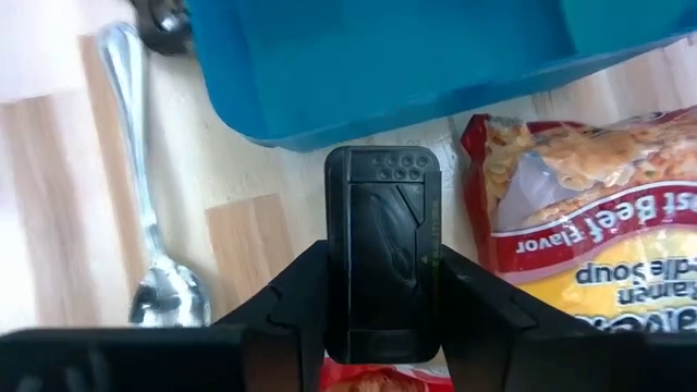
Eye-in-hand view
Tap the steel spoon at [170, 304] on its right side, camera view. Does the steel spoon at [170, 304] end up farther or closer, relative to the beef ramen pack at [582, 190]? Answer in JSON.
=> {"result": "farther"}
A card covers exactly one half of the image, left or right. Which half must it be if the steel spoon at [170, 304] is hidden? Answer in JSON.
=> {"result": "left"}
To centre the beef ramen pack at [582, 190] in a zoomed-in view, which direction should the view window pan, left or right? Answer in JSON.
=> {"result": "right"}
